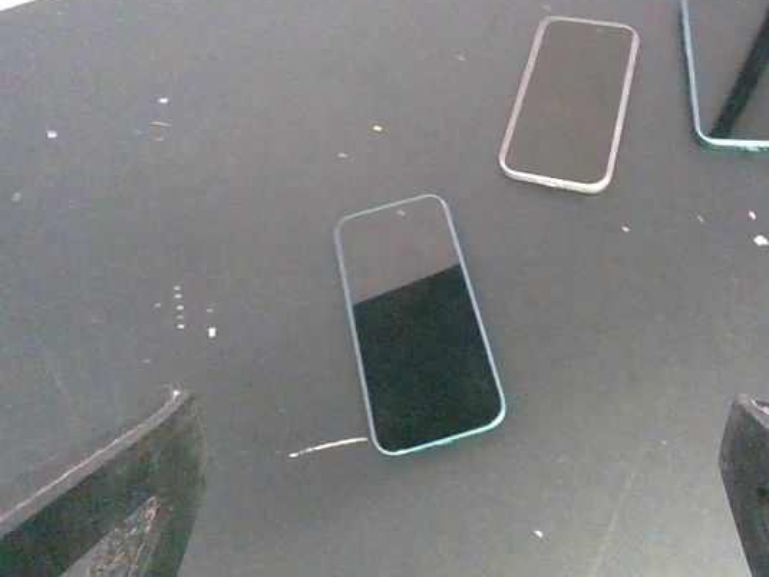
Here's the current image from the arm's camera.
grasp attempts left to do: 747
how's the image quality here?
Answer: a bit grainy and soft
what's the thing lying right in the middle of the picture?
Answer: it's a smartphone with a blue-green edge.
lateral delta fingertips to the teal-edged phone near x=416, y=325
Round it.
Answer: Should be 0.03 m to the left.
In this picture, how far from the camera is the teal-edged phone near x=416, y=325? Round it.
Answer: Its depth is about 0.32 m.
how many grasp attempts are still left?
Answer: there are 747 grasp attempts left.
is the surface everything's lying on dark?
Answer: yes, it's a dark grey surface.
